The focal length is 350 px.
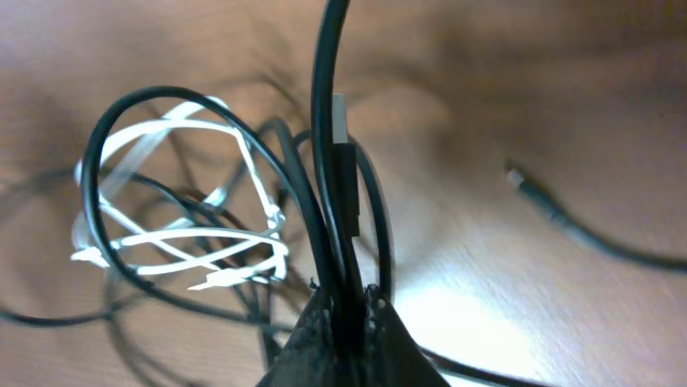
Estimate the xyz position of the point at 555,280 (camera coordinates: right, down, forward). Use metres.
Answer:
(0.095, 0.039, 0.153)

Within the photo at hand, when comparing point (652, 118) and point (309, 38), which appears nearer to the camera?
point (652, 118)

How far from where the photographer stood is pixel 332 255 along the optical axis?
95mm

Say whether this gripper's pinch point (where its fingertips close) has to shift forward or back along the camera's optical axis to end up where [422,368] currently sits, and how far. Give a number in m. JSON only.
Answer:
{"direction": "back", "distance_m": 0.038}

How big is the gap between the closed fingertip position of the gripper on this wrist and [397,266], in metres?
0.089

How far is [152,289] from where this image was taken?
0.238 meters

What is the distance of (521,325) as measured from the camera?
15.8cm

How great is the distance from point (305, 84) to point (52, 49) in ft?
0.780

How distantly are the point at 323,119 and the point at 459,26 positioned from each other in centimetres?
11.0

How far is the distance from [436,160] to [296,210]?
81mm

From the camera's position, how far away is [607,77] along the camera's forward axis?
5.71 inches

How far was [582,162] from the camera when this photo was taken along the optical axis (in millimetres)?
148

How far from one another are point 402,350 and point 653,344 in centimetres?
14.4

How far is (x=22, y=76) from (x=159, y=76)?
16.0 centimetres

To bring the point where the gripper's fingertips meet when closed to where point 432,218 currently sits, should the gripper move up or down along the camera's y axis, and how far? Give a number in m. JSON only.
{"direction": "up", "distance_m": 0.022}

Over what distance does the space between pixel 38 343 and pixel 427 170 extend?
13.60 inches

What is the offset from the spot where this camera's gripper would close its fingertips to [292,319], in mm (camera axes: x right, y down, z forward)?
(-27, 39, 106)

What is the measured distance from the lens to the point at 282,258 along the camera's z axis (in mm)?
202

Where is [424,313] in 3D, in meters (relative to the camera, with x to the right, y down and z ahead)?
(0.042, 0.060, 0.174)

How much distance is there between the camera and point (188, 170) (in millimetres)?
229

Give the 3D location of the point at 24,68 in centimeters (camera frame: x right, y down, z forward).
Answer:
(-27.0, -10.6, 29.5)

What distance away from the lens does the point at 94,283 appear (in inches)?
10.33

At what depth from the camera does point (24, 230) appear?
0.295m

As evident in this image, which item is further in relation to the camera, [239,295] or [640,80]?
[239,295]
